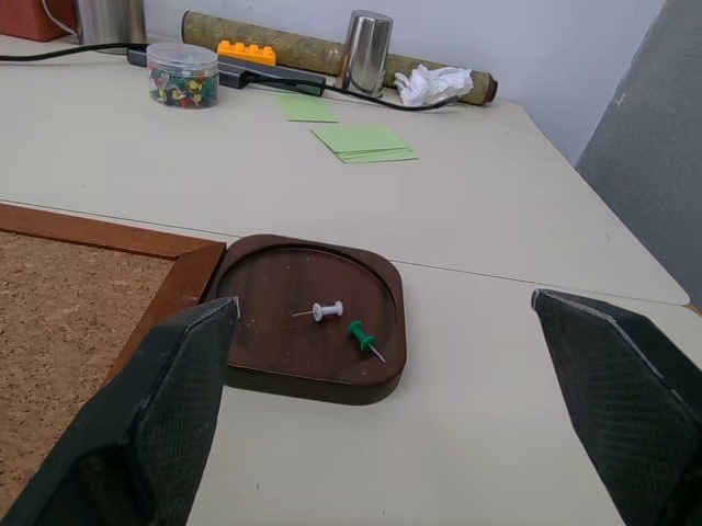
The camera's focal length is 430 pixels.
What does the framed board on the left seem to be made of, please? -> Cork, with a wooden frame.
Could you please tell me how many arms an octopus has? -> An octopus has eight arms.
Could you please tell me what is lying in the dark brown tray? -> A white pushpin and a green pushpin are lying in the dark brown tray.
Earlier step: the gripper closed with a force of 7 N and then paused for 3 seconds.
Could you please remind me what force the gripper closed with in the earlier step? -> The gripper closed with a force of 7 N.
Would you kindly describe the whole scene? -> A gripper with two dark fingers is over a pale work surface, with a small brown tray in front of it and part of a framed board to the left. Farther back are some green paper notes, a clear jar of colorful pins, an orange toy brick, a shiny metal cylinder, a crumpled white tissue and a long greenish-brown roll.
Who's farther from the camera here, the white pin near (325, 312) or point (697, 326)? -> point (697, 326)
